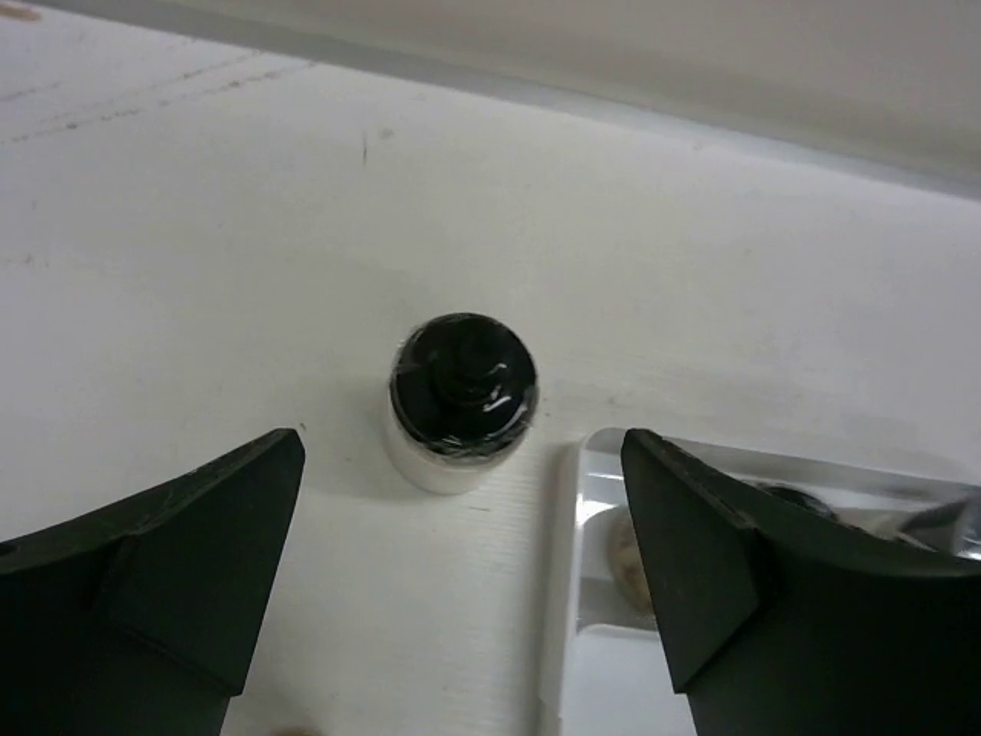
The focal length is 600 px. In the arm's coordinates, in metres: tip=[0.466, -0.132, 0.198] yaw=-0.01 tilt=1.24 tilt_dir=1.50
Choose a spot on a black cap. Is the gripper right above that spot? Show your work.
Black cap: at (462, 396)
Where the gripper would land: (416, 524)
Error right in the image ~ 0.007 m
Error up in the image ~ 0.030 m
Image right, in the arm's axes = (cos(yaw), sin(yaw)) = (cos(-0.01), sin(-0.01)) = (1.000, -0.010)
Image up, in the arm's axes = (-sin(yaw), cos(yaw)) = (0.010, 1.000)
Move = error right * image right + error up * image up = 0.007 * (1.000, -0.010) + 0.030 * (0.010, 1.000) = (0.007, 0.030) m
New position = tip + move = (0.466, -0.132) + (0.007, 0.030) = (0.473, -0.102) m
Length of the move = sqrt(0.007**2 + 0.030**2) = 0.031 m
Lined up (within 0.02 m)? 0.031 >= 0.02, so no
